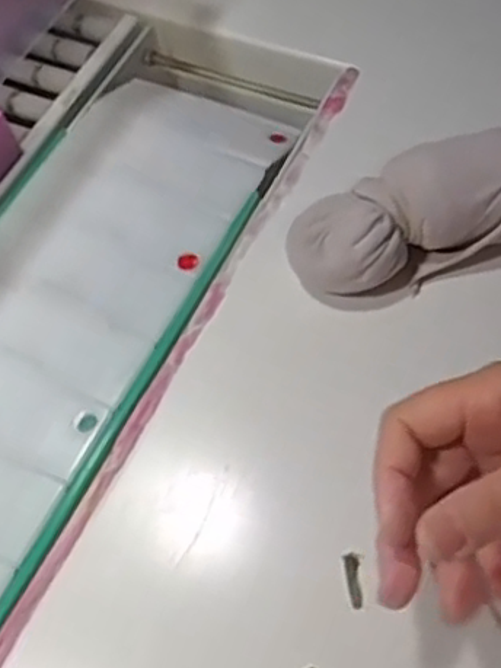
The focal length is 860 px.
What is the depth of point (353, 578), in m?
0.346
